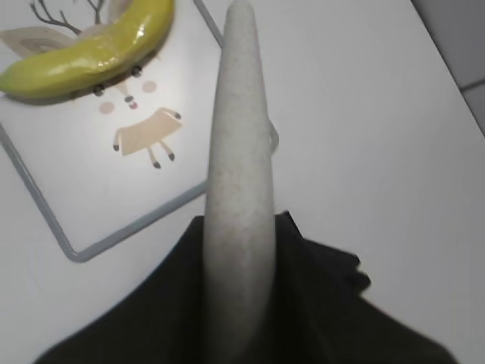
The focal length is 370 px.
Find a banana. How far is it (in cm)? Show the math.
Pixel: (59, 72)
Edges: (14, 95), (173, 13)
Apparent span = sqrt((173 - 14)^2 + (95 - 13)^2) = 179 px
Physical span ≈ 15.1 cm
Distance = focal length * physical span / apparent span = 370 * 15.1 / 179 = 31.2 cm
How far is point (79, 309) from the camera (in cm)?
33.2
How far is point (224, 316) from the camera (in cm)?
9.0
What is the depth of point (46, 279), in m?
0.33
